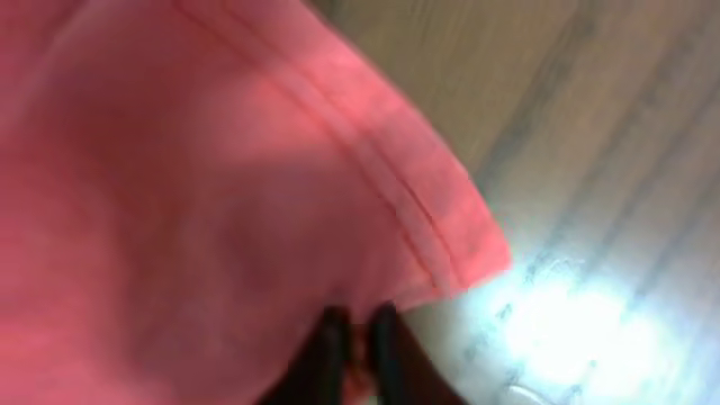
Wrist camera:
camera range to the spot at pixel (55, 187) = 3.8 inches
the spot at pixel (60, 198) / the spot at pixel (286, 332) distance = 2.8 inches
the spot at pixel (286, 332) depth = 3.9 inches
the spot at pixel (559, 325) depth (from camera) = 3.7 inches
